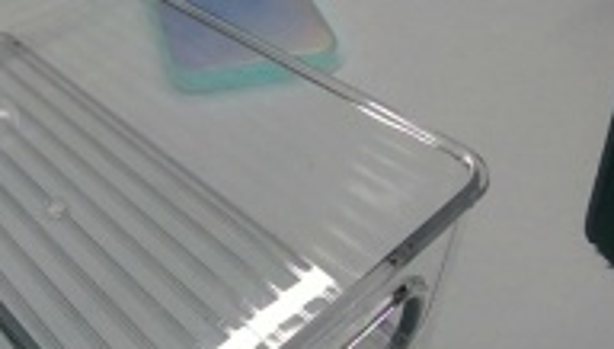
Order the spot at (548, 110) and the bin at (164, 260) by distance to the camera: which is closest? The bin at (164, 260) is nearer.
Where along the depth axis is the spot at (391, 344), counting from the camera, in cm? It's about 17.0 cm away.
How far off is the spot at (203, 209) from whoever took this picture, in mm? Somewhere near 240 mm.
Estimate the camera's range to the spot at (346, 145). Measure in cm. That's 20.0 cm.
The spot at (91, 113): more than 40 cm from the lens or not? No.
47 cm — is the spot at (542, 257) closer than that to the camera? Yes.
